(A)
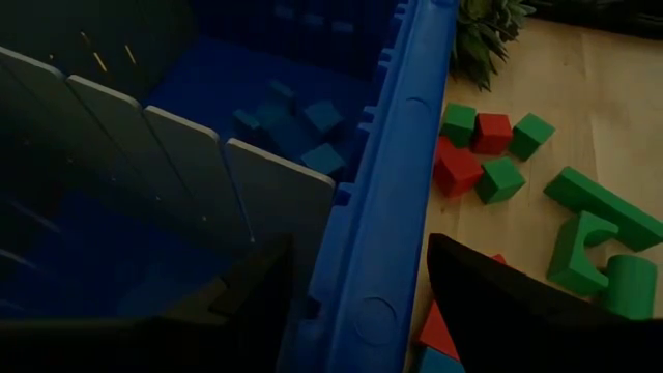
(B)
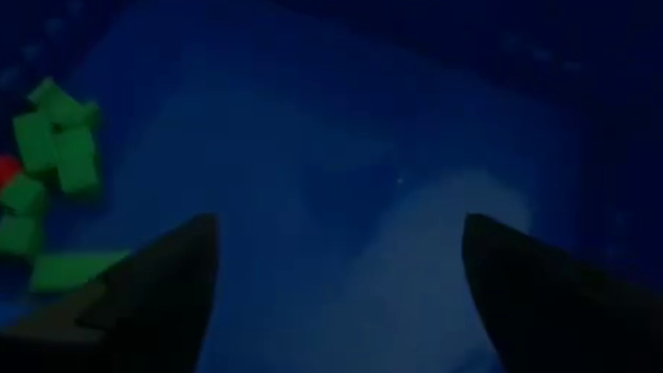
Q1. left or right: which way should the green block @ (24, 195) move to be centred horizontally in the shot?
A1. right

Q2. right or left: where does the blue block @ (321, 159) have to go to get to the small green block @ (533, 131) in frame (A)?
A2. right

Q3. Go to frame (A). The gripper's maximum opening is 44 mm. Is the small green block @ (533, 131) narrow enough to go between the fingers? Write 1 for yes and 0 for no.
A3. 1

